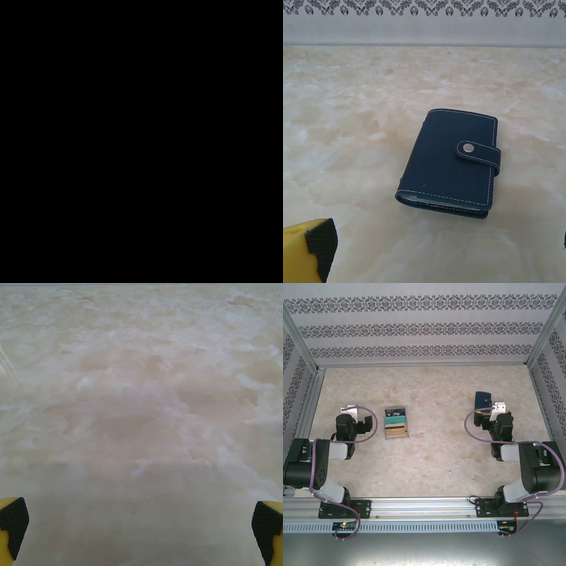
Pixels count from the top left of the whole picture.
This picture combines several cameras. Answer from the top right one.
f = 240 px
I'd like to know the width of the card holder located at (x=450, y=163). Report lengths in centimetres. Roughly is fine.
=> ~8 cm
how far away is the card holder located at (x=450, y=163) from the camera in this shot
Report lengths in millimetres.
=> ~203 mm
